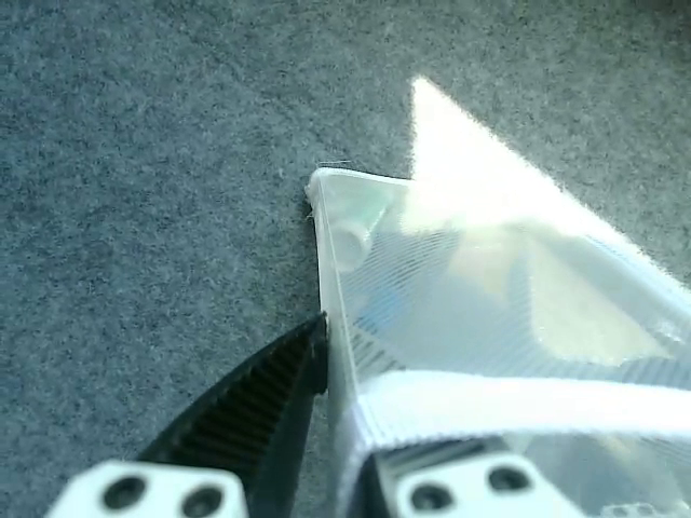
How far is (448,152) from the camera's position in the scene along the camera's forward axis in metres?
0.288

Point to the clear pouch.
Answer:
(486,302)

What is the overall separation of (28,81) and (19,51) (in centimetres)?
2.1

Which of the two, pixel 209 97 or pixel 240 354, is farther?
pixel 209 97

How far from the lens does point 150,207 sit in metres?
0.275

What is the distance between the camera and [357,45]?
0.297m

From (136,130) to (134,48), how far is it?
0.169 feet

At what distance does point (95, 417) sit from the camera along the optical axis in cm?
25.6

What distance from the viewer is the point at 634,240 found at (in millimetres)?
284

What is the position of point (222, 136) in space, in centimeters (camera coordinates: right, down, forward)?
(-7.2, -7.1, 28.4)

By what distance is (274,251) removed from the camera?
274mm

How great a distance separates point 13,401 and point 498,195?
286mm

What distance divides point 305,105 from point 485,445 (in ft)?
0.798

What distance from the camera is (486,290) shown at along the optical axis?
0.260 metres

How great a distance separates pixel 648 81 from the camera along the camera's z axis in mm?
301

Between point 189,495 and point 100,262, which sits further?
point 100,262

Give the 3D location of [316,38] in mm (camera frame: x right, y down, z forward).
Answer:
(-18, -134, 296)

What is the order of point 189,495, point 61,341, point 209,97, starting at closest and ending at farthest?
point 189,495 → point 61,341 → point 209,97
